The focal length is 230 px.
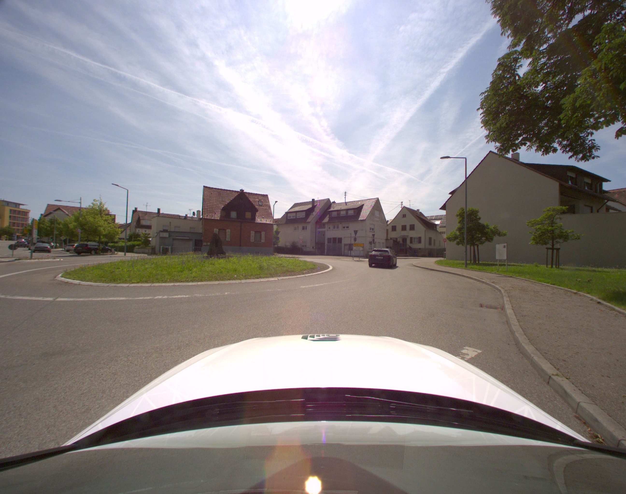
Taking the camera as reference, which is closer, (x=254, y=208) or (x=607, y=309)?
(x=607, y=309)

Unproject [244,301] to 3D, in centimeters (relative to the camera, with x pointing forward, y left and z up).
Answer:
(626, 196, -147)

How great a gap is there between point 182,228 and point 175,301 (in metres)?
40.0

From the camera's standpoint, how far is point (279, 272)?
37.5 feet

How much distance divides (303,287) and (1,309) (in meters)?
7.42

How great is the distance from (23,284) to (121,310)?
7.25 metres

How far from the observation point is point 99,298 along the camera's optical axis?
6.48 meters

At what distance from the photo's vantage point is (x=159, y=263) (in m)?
12.0

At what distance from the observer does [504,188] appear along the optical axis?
2317 centimetres

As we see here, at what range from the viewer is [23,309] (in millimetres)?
5466

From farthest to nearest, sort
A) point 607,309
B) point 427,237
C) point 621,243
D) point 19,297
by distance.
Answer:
point 427,237 → point 621,243 → point 19,297 → point 607,309

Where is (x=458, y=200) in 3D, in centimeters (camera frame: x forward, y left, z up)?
(2745, -1649, 527)

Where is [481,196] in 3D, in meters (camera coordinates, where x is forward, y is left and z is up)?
(25.12, -17.61, 5.19)

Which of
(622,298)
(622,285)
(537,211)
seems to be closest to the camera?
(622,298)

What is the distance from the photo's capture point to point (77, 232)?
34489 millimetres

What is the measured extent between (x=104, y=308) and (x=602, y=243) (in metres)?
28.8

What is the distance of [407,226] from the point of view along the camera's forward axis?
4902 cm

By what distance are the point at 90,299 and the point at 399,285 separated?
387 inches

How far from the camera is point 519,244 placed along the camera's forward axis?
72.0 feet

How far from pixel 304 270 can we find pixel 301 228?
34.1 metres

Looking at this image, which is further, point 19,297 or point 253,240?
point 253,240

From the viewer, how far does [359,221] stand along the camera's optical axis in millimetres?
40746

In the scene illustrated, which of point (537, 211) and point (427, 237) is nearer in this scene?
point (537, 211)
